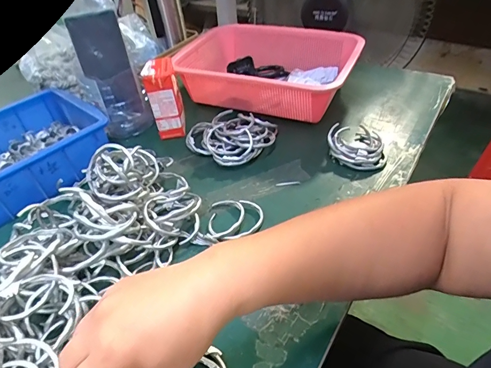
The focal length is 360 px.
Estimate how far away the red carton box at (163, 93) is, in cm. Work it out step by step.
Opposite edges: (153, 59), (175, 138)
Actual span: about 12.9 cm
Span in the image = sqrt((175 - 153)^2 + (138 - 59)^2) = 82 px
Depth = focal length * actual span / span in the image = 360 * 12.9 / 82 = 56.6 cm
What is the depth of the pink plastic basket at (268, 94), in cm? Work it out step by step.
Opposite edges: (171, 60), (346, 79)
Actual span: about 32.2 cm
Span in the image = sqrt((346 - 171)^2 + (79 - 60)^2) = 176 px
Depth = focal length * actual span / span in the image = 360 * 32.2 / 176 = 65.9 cm
